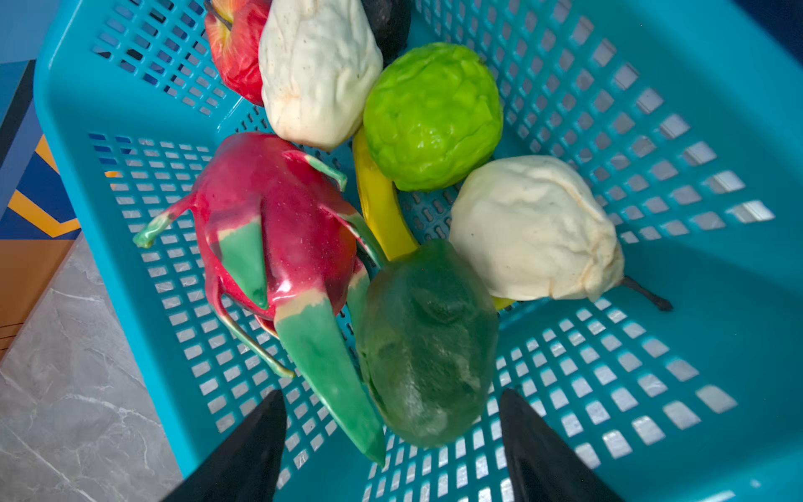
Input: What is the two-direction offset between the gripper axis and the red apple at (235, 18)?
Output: You'd move 9 centimeters to the left and 13 centimeters up.
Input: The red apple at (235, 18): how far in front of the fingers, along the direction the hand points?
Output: Roughly 15 centimeters.
